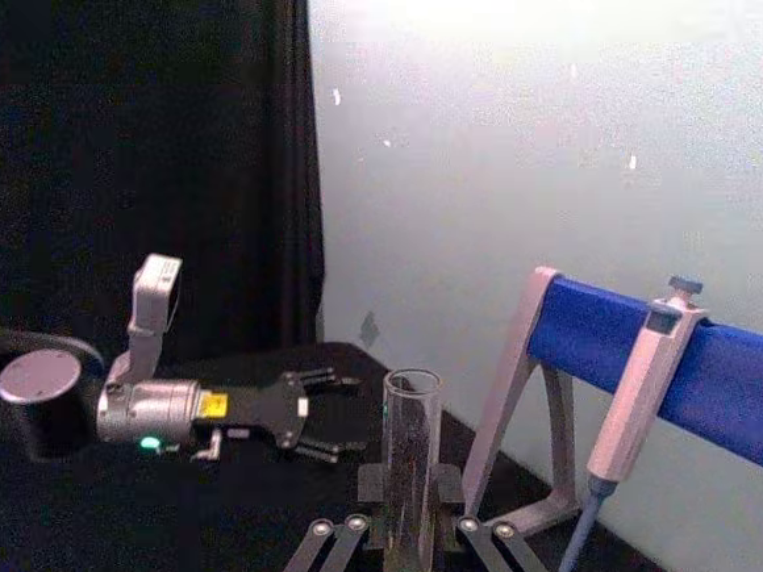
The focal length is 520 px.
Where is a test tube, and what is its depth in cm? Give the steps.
Location: (409, 492)
Edge pixels: (384, 476), (433, 476)
Apparent size = 433 - 384 = 49 px
Real size: about 1.3 cm
Distance from the camera = focal length * real size / apparent size = 520 * 1.3 / 49 = 13.8 cm
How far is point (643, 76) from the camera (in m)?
0.44
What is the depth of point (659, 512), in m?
0.48
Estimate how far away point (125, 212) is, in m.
0.92
